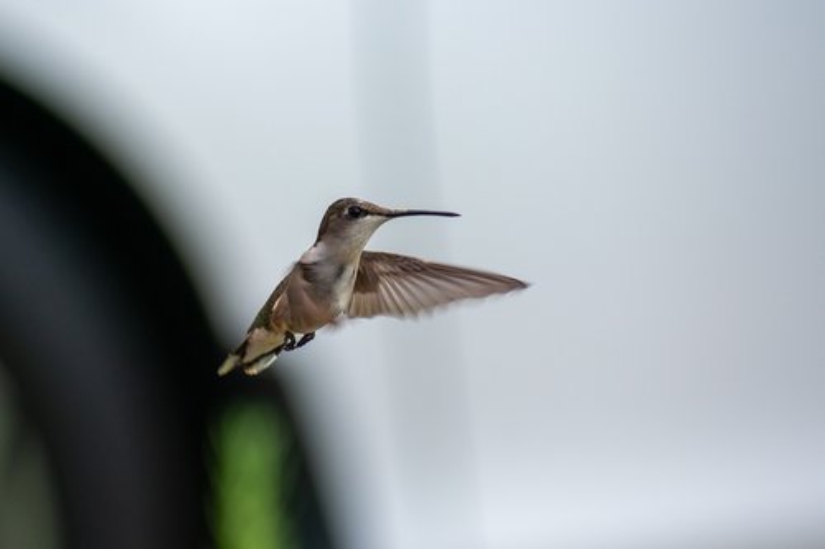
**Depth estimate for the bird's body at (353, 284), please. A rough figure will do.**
From the lens, the bird's body at (353, 284) is about 46 cm away.

